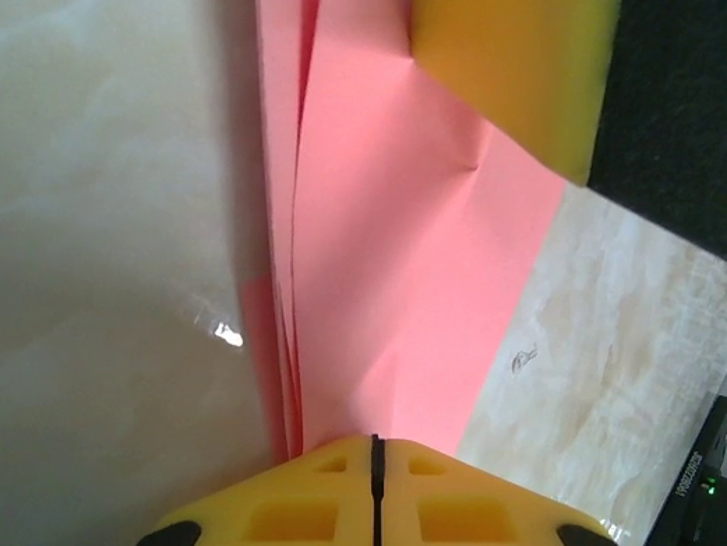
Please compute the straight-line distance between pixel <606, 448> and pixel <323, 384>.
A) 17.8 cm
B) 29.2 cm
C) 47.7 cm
A

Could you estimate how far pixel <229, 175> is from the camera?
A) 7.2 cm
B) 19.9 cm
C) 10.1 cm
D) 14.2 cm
A

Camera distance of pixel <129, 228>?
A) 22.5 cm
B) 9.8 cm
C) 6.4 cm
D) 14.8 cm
C

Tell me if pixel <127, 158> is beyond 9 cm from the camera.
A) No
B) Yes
A

